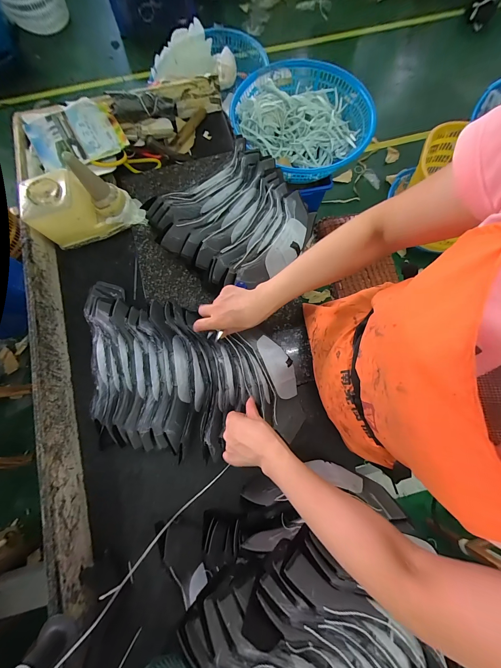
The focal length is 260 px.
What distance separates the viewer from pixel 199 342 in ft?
1.724

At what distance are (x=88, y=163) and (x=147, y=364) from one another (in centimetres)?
51.9

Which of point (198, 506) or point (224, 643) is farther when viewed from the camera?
point (198, 506)

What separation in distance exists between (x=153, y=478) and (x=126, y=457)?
0.248 feet

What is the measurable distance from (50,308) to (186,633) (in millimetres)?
631

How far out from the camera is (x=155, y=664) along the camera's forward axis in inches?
13.33

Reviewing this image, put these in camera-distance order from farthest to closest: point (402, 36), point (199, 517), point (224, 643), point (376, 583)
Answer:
1. point (402, 36)
2. point (199, 517)
3. point (224, 643)
4. point (376, 583)

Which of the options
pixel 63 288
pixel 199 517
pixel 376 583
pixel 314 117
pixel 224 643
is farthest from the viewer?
pixel 314 117

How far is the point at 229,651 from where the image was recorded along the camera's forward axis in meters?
0.306

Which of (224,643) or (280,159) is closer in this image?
(224,643)

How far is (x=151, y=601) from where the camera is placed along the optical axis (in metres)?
0.498

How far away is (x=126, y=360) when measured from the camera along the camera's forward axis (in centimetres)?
49.7

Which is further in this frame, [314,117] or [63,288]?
[314,117]

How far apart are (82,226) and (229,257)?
353mm

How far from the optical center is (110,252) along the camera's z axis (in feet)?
2.114

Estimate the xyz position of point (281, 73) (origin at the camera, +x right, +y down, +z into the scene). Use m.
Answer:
(0.116, -0.985, 0.988)

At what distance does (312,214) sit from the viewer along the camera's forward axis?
0.613 metres

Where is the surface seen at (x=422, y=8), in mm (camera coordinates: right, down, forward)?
(991, -1877, 1508)

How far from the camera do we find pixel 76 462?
0.526 m

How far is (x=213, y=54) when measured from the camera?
1.159m

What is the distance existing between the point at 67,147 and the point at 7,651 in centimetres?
154.0

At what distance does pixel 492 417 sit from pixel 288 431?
39.7cm

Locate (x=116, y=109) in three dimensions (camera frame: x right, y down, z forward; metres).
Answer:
(-0.327, -0.547, 0.637)
